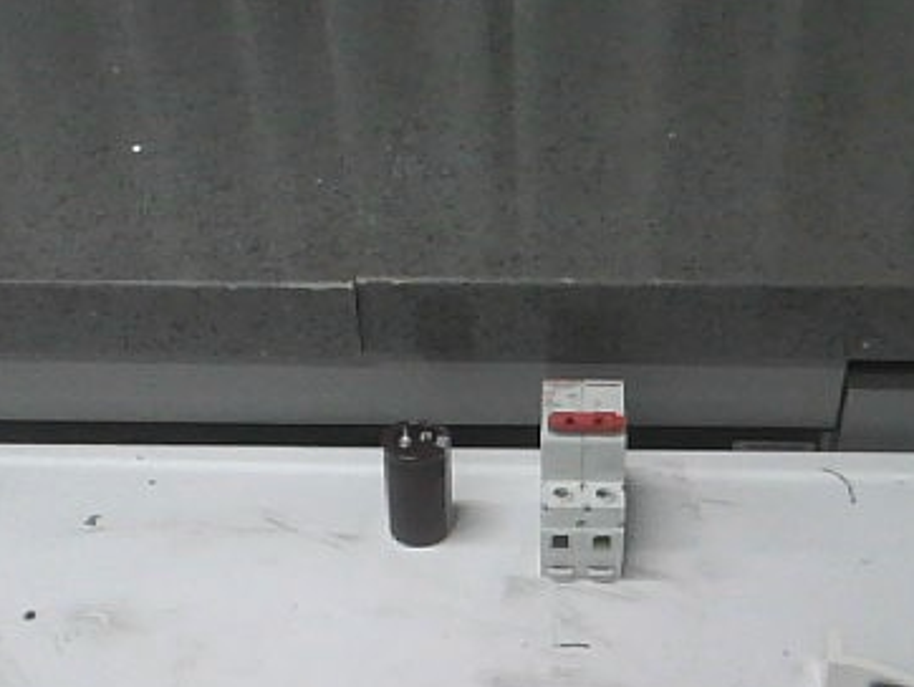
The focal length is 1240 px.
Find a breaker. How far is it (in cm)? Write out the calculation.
Position in the image: (579, 433)
Endpoints: (583, 380), (583, 577)
Apparent span = 577 − 380 = 197 px
Physical span ≈ 8.6 cm
Distance = focal length × physical span / apparent span = 1240 × 8.6 / 197 = 54.1 cm
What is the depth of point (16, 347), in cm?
60.1
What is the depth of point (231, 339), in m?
0.588
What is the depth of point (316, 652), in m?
0.517
